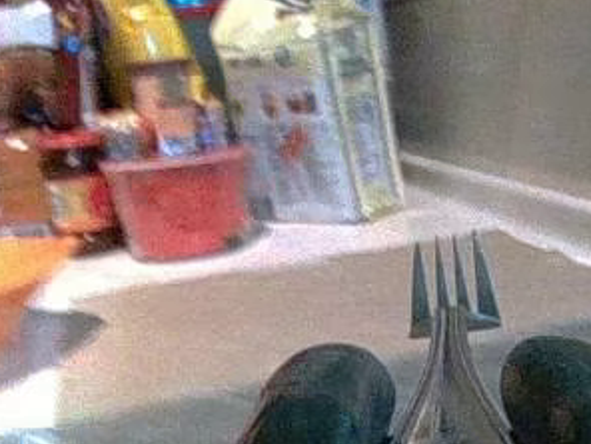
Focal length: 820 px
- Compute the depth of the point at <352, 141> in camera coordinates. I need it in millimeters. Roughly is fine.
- 705 millimeters
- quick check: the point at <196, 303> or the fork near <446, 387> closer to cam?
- the fork near <446, 387>
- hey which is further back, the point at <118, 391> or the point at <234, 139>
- the point at <234, 139>
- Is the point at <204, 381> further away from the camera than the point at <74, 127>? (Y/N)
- N
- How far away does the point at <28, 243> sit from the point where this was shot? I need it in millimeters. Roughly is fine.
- 502 millimeters
